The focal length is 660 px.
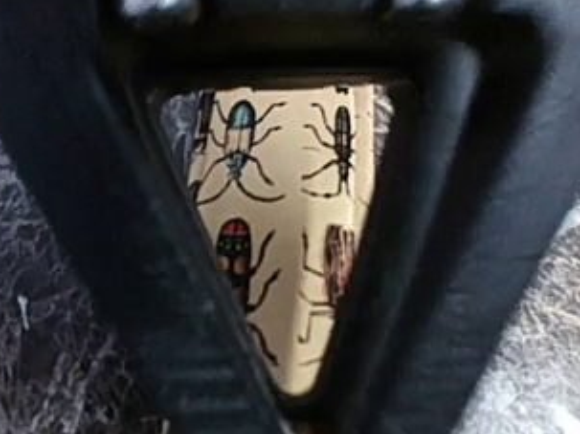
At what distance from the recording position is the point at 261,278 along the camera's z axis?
0.128 metres

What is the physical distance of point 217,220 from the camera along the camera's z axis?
0.137m

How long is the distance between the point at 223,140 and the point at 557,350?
90 mm

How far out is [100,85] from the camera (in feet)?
0.171

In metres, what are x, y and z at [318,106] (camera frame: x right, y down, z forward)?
(0.007, -0.027, 0.160)

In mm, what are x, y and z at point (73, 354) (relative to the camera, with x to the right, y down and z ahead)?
(-43, 27, 124)

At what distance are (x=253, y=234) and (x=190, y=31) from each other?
0.266 ft

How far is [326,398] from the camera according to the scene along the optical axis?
68 mm

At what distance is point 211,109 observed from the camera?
0.160 metres

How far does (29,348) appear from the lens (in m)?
0.124

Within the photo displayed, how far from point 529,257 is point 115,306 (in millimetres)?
39

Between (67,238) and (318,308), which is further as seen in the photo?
(318,308)

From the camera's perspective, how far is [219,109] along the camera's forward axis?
0.522 ft

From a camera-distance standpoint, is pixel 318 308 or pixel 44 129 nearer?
pixel 44 129

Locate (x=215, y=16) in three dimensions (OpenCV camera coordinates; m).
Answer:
(-0.006, -0.017, 0.053)

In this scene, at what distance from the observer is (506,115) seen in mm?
54

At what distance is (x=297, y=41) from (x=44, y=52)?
2.3cm

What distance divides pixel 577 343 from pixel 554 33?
10.6 centimetres

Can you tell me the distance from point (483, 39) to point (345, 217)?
0.084 metres

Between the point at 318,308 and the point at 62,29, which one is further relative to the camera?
the point at 318,308

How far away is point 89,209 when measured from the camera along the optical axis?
5.6 cm
